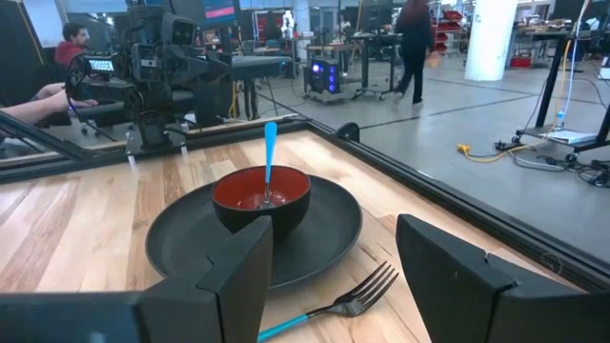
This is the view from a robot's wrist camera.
The left/right displacement of the fork relative to the tool tip is 1.3 inches right.
In the gripper frame, the vertical correction needed to align with the fork is 6.1 inches down.
Measured sideways from the fingers, the position of the spoon is 2.2 inches left.
Looking down the gripper's axis, the fingertips are behind the spoon by 10.2 inches.
